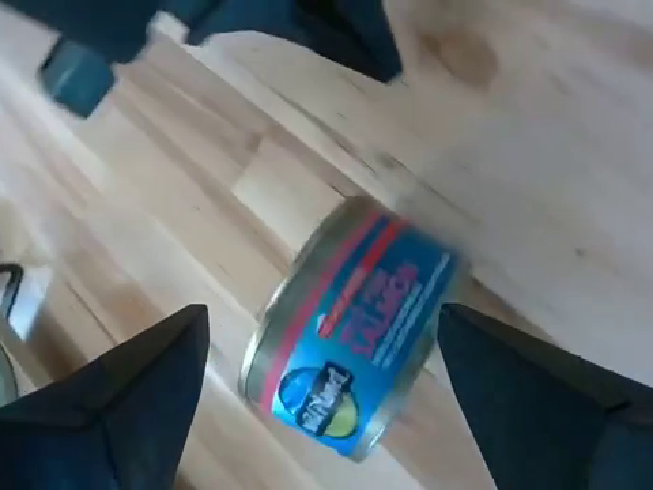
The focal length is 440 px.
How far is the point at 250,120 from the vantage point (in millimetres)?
217

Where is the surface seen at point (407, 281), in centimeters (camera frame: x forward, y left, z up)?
(13.7, -2.4, -1.1)

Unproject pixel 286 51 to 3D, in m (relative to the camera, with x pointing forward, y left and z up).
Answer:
(0.206, 0.019, 0.091)

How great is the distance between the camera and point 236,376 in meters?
0.236

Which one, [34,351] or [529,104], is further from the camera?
[34,351]

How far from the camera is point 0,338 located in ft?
0.830

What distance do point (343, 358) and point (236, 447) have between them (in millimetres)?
146

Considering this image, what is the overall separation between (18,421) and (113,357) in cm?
3.3

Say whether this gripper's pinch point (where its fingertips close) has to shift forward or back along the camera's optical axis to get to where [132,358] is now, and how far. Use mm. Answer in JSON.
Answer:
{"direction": "back", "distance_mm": 39}

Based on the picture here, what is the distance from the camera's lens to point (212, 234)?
23.3 centimetres

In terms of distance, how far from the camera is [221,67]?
0.221 metres

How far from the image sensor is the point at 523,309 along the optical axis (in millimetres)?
175

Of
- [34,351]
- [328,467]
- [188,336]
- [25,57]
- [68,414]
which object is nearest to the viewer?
[68,414]

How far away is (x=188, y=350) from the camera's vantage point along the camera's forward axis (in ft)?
0.281

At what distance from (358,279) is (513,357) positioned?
0.198 ft

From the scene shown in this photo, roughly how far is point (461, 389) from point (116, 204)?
9.26 inches

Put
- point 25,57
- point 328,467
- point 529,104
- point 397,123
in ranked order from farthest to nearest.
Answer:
1. point 25,57
2. point 328,467
3. point 397,123
4. point 529,104

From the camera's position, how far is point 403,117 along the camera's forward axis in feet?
0.614

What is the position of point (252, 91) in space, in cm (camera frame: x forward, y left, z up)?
(21.5, 3.7, 7.5)

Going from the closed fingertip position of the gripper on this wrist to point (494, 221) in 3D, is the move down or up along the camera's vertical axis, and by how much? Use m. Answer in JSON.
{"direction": "up", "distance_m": 0.029}

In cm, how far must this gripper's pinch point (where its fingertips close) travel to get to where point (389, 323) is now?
2.9

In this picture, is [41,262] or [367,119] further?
[41,262]

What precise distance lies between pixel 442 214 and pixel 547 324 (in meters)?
0.057

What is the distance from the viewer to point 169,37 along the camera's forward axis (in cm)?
23.3

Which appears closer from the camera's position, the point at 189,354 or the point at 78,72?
the point at 189,354

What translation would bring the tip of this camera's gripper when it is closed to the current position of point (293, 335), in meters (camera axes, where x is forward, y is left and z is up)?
(0.023, 0.011, -0.007)

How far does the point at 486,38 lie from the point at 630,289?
4.10 inches
